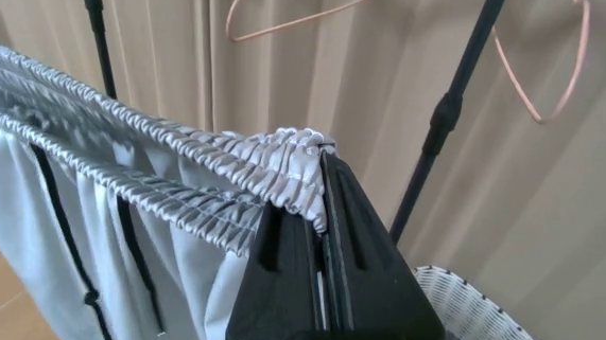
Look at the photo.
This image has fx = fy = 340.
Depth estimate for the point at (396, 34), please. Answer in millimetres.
666 mm
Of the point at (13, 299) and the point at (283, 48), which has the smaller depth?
The point at (283, 48)
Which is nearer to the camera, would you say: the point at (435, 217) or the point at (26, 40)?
The point at (435, 217)
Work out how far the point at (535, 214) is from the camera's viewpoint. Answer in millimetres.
769 mm
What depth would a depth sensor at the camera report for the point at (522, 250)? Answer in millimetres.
829 mm
